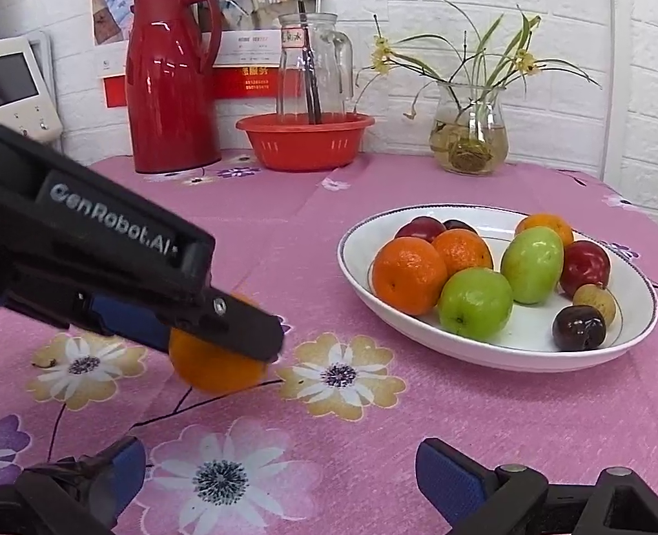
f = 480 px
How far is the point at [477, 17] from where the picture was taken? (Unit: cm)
61.9cm.
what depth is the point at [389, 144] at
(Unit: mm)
Depth: 727mm.
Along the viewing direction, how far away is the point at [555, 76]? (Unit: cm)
Maybe 63.1cm.
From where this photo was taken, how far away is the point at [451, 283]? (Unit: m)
Depth: 0.241m.
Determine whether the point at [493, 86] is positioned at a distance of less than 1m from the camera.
Yes
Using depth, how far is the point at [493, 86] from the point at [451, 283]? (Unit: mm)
Around 436mm.
